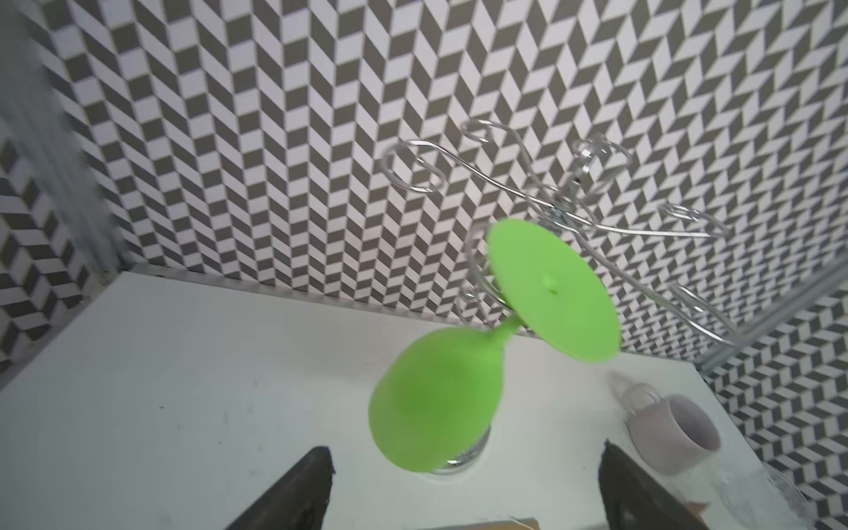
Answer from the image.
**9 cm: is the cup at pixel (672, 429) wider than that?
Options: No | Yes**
Yes

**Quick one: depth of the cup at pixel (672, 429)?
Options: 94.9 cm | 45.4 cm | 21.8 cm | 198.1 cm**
45.4 cm

